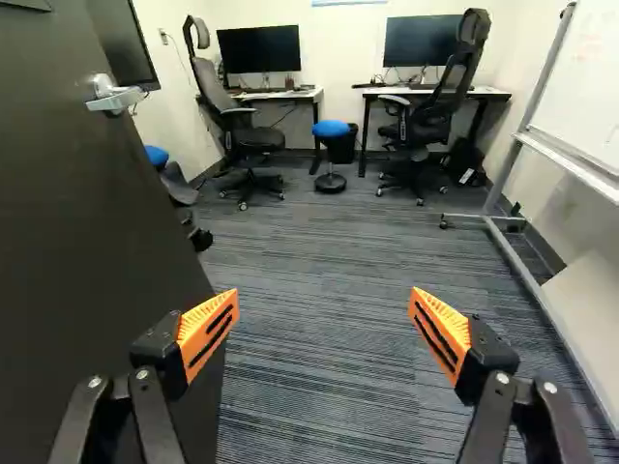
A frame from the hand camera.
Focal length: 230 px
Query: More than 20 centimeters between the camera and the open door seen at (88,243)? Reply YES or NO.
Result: YES
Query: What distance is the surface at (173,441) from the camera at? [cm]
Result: 7.8 centimeters
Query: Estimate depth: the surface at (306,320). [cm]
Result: 118.0 centimeters
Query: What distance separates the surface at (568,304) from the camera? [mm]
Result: 1041 millimeters
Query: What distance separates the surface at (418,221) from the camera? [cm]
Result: 181.4 centimeters
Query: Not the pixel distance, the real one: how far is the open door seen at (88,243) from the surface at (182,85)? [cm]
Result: 241.0 centimeters
